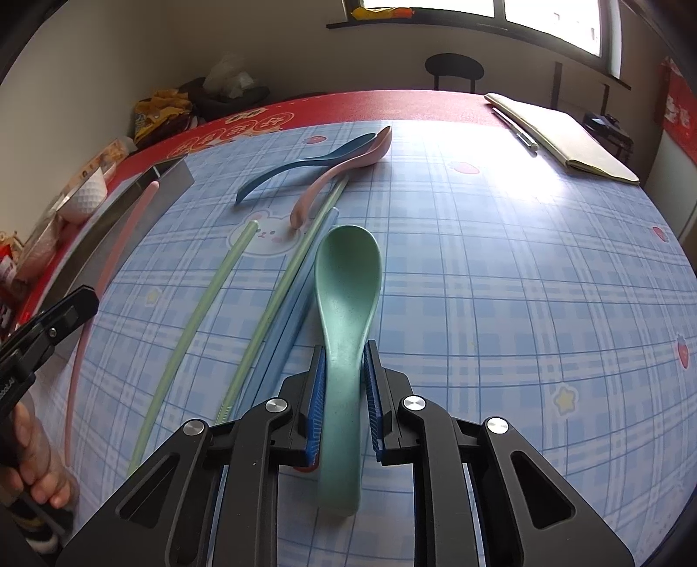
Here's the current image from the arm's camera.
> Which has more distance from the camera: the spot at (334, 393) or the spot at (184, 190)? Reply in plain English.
The spot at (184, 190), by depth.
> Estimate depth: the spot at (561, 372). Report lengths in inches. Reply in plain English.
4.0 in.
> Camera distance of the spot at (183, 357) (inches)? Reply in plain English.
It's roughly 5.6 in from the lens.
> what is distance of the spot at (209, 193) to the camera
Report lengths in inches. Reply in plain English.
Its depth is about 10.2 in.
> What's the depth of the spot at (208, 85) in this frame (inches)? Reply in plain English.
30.8 in.
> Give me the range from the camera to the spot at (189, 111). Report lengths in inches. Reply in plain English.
About 29.9 in.
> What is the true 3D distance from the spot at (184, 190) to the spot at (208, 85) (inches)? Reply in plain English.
I get 38.3 in.
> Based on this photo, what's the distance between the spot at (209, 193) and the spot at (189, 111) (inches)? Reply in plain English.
That's roughly 35.7 in.
